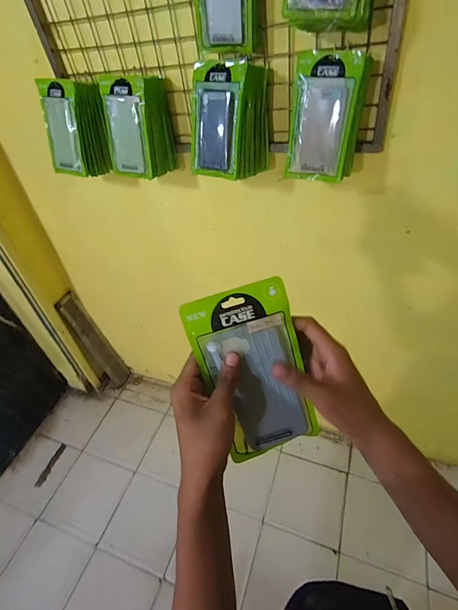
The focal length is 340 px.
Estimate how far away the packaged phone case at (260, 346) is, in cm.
38.3
